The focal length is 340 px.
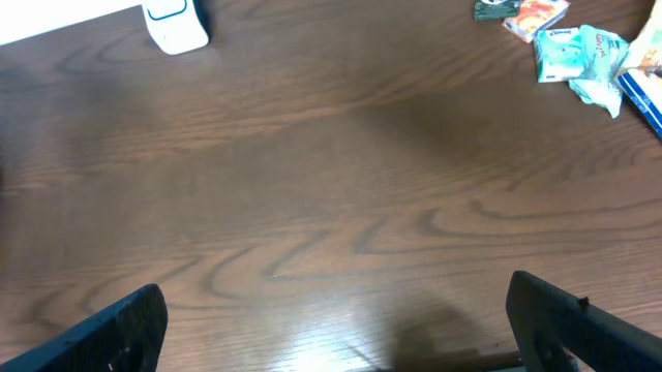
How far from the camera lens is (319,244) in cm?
48.9

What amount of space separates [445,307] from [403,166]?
0.201 metres

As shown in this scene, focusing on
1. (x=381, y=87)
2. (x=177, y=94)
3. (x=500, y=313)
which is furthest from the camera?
(x=177, y=94)

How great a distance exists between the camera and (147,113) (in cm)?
60.0

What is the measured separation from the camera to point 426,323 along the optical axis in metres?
0.438

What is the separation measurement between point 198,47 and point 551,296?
2.203 ft

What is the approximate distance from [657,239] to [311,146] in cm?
47.3

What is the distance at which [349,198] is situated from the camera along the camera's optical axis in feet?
1.637

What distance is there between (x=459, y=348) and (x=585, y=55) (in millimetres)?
438

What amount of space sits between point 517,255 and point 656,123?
253mm

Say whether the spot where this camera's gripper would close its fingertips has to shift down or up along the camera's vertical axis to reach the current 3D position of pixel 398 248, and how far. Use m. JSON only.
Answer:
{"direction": "down", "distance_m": 0.055}

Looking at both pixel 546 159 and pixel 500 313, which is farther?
pixel 546 159

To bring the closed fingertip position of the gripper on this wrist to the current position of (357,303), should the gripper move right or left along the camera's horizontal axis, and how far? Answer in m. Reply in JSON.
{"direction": "right", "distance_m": 0.040}

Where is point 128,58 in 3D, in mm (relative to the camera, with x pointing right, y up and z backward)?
(-384, 243, -641)

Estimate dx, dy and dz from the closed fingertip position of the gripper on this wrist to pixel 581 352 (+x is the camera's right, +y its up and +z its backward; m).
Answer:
(0.053, 0.000, 0.026)

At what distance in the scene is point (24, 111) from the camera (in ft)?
2.129

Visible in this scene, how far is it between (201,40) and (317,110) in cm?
25.9

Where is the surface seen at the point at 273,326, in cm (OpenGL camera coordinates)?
(-7.6, -19.9, -46.9)

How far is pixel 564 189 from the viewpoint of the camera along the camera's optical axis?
0.453 meters

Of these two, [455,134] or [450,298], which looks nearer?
[450,298]

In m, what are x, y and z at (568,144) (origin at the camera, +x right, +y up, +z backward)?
(0.338, 0.057, -0.468)

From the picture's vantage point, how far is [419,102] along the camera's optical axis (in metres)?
0.521

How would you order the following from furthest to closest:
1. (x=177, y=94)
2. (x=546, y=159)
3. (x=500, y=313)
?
1. (x=177, y=94)
2. (x=546, y=159)
3. (x=500, y=313)

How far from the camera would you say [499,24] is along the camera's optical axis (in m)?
0.534

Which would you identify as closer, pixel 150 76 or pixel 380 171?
pixel 380 171

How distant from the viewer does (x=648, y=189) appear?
0.437 metres

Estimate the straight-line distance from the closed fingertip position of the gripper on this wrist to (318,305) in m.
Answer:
0.396
